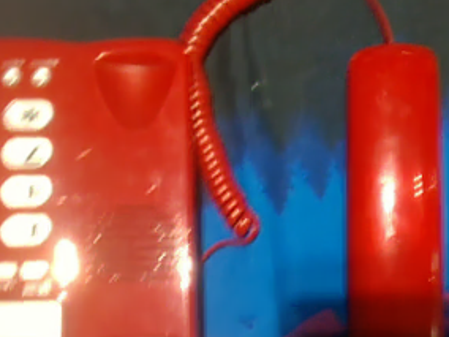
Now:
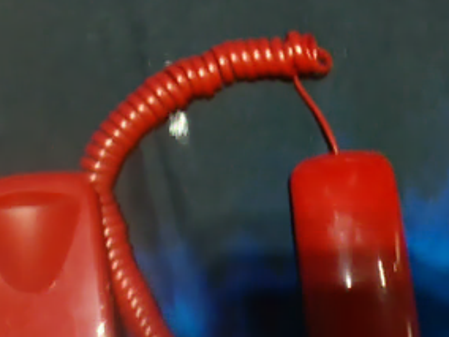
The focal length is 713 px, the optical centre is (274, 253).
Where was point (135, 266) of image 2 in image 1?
[214, 127]
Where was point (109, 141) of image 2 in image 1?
[206, 19]
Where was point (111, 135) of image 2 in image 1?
[208, 14]
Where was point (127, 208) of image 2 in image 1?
[213, 79]
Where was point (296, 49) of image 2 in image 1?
out of view
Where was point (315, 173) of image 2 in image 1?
[371, 59]
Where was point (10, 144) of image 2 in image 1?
[126, 18]
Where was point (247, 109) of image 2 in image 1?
[320, 6]
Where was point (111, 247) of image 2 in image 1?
[197, 108]
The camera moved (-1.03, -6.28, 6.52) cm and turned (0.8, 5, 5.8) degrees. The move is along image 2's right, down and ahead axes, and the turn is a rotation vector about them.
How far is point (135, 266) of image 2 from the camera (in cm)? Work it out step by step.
In image 1: (214, 127)
Lens distortion: small
With the camera's turn undone = (214, 127) rotated by (-0.8, -5, -5.8) degrees = (139, 146)
Parallax in y = 146 - 266 = -120 px
Pixels from centre = 146 - 253 = -107 px
Depth = (focal length * move down - pixels from centre * move ahead) / parallax = (713 * (-6.28) - (-107) * 6.52) / (-120) = (-4477.64 - (-697.64)) / (-120) = -3780 / (-120) = 31.5 cm
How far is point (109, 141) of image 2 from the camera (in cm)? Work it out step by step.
In image 1: (206, 19)
Lens distortion: small
With the camera's turn undone = (206, 19) rotated by (-0.8, -5, -5.8) degrees = (120, 38)
Parallax in y = 38 - 141 = -103 px
Pixels from centre = 38 - 253 = -215 px
Depth = (focal length * move down - pixels from centre * move ahead) / parallax = (713 * (-6.28) - (-215) * 6.52) / (-103) = (-4477.64 - (-1401.8)) / (-103) = -3075.84 / (-103) = 29.9 cm
